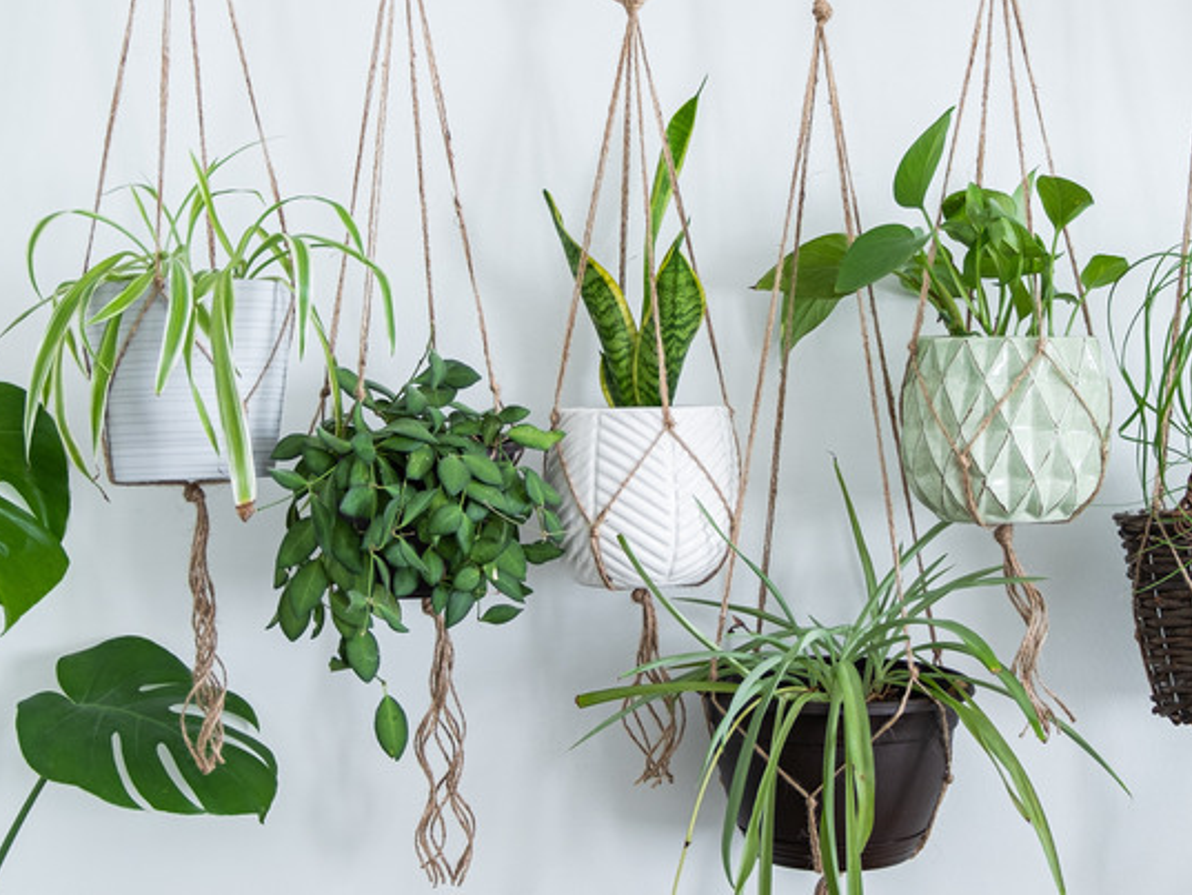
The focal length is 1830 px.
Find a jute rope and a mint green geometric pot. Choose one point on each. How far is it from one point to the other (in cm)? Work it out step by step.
Jute rope: pixel (205, 645), depth ≈ 125.4 cm
Mint green geometric pot: pixel (1006, 427), depth ≈ 122.2 cm
Difference in the image plane ≈ 56.6 cm
Depth difference = 125.4 - 122.2 = 3.2 cm
Straight-line distance = √(difference in the image plane² + depth difference²) = √(56.6² + 3.2²) = 56.7 cm
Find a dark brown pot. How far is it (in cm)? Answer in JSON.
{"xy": [893, 789], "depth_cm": 123.2}
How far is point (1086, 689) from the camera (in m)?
1.396
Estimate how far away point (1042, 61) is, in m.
1.407
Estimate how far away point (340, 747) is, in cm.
141.5
